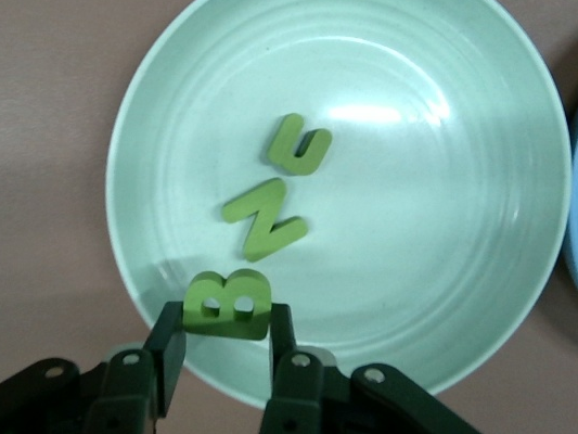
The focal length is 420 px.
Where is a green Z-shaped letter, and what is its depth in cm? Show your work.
Location: (267, 235)
Edge pixels: (248, 191), (280, 249)
Size in pixels = √((280 − 248)² + (249 − 191)²) = 66 px
Physical size ≈ 3.0 cm
Depth = focal length × physical size / size in pixels = 420 × 3.0 / 66 = 19.1 cm
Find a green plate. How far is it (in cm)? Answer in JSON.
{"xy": [431, 207], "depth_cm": 20.2}
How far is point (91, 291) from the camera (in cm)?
19.6
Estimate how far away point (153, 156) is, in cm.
17.8
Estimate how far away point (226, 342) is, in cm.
18.7
